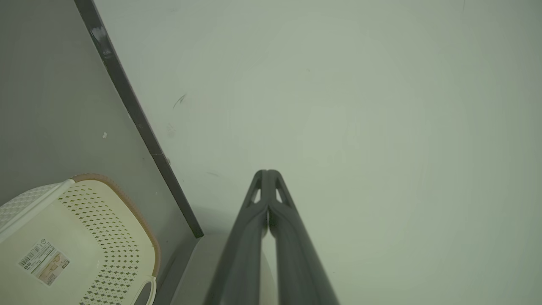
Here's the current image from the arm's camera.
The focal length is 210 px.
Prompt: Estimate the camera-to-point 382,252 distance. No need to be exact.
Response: 768 millimeters

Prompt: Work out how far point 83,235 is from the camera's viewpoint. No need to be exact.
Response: 416 millimeters

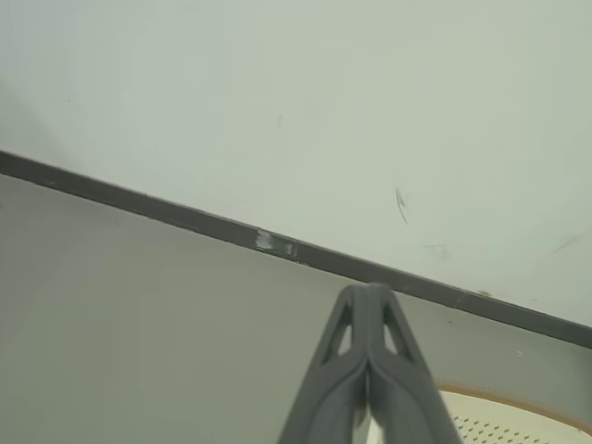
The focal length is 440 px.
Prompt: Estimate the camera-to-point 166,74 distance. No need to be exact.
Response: 608 millimeters

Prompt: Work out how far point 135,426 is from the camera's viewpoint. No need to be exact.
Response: 514 millimeters

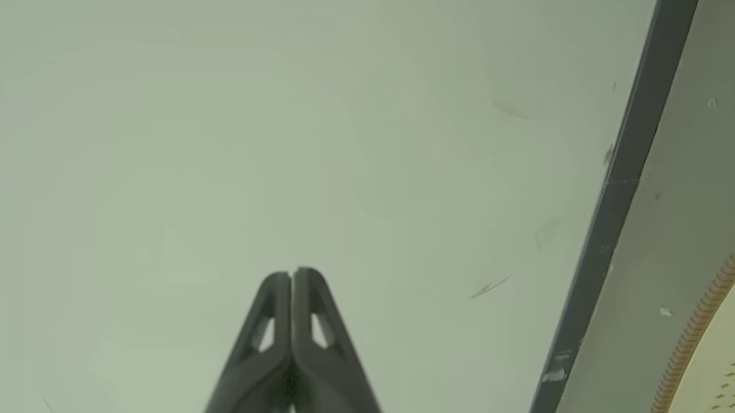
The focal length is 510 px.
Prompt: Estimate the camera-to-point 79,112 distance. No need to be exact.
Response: 449 millimeters

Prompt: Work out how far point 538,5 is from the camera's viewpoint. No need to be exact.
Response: 529 millimeters

